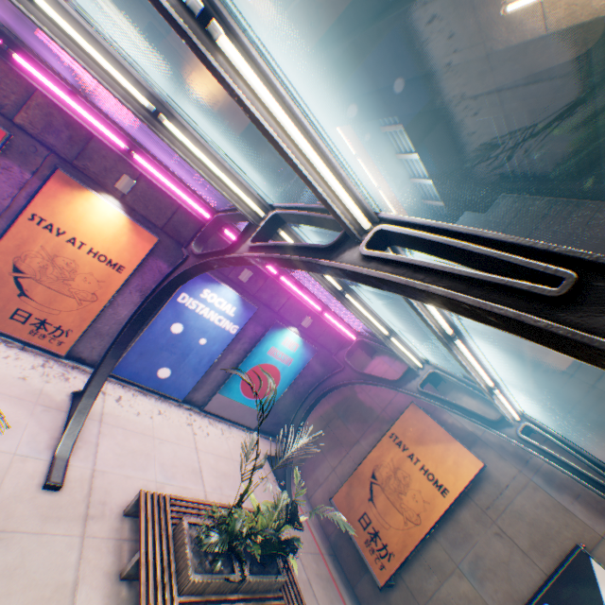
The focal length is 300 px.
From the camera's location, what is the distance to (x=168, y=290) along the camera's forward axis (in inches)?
307

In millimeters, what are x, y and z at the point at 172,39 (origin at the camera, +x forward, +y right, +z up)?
(22828, -9809, 19868)

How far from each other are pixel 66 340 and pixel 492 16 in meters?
12.6

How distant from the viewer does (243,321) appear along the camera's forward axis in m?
10.8

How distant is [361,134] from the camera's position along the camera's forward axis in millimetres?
15266

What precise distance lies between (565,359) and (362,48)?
1068 cm

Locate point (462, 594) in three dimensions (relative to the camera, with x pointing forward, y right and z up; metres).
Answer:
(7.68, 4.07, -7.40)

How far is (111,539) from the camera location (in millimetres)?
5770

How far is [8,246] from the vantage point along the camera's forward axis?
7.26 metres

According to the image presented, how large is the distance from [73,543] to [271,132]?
732cm

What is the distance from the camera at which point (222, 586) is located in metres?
5.70

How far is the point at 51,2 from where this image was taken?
12.0 feet

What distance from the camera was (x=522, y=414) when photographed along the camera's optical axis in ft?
24.6

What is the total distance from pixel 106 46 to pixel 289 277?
22.6 ft

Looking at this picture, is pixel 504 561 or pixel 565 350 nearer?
pixel 565 350

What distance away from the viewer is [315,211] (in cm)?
455

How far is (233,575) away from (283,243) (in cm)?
634

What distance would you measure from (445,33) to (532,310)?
25.8ft

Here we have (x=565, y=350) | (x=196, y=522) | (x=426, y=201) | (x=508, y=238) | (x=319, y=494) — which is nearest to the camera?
(x=565, y=350)

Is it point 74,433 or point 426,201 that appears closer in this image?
point 74,433

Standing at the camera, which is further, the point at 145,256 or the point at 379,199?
the point at 379,199

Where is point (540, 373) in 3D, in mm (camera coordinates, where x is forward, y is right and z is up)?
(9039, 7104, -2133)

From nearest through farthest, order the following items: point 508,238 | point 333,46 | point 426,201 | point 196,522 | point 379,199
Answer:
point 508,238 → point 196,522 → point 333,46 → point 426,201 → point 379,199
